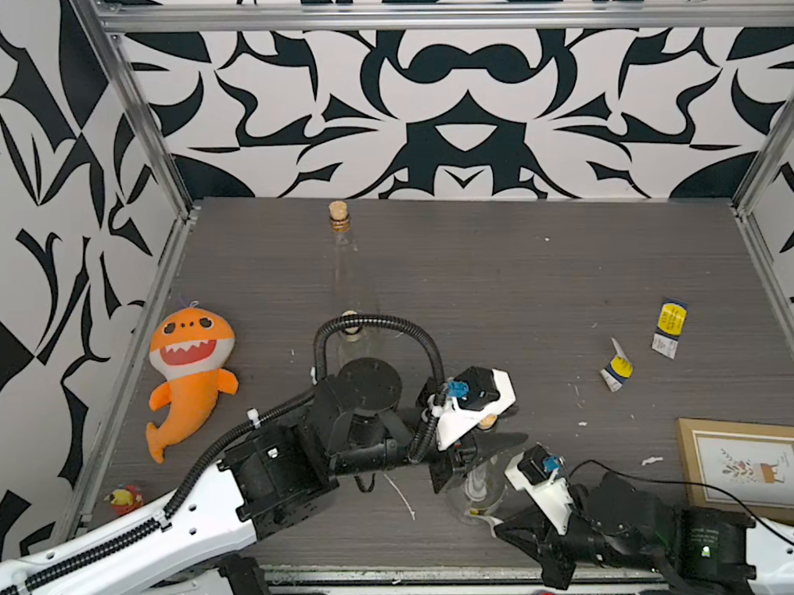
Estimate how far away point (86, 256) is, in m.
0.947
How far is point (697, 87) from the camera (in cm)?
106.8
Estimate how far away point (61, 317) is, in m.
0.891
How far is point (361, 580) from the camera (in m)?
0.810
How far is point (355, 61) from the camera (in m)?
1.027
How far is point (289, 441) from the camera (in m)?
0.526
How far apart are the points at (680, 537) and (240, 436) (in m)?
0.460
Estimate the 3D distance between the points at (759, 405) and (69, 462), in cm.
107.7
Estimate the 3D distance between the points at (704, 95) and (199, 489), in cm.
103.4
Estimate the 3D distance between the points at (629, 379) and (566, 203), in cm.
43.7
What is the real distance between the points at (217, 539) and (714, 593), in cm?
46.0
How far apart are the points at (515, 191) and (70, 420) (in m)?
0.893
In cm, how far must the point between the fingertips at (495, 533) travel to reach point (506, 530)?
2.6
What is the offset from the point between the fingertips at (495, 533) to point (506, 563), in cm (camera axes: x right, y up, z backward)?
2.1, -7.0, -6.5
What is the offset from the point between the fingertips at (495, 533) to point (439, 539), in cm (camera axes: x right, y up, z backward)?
-7.0, -4.7, -8.5
